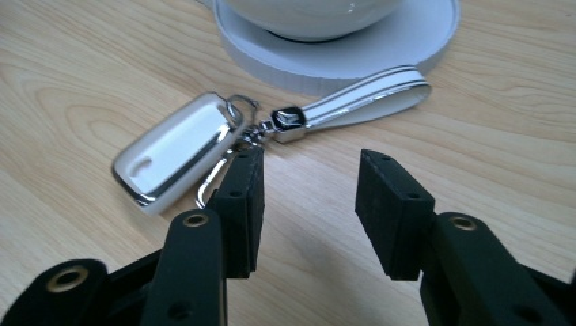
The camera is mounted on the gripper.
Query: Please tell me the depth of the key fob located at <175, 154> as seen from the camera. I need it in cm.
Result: roughly 13.6 cm
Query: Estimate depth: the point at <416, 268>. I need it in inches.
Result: roughly 3.0 in
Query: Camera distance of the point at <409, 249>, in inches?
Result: roughly 3.0 in
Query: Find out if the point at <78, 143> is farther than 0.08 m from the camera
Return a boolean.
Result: true
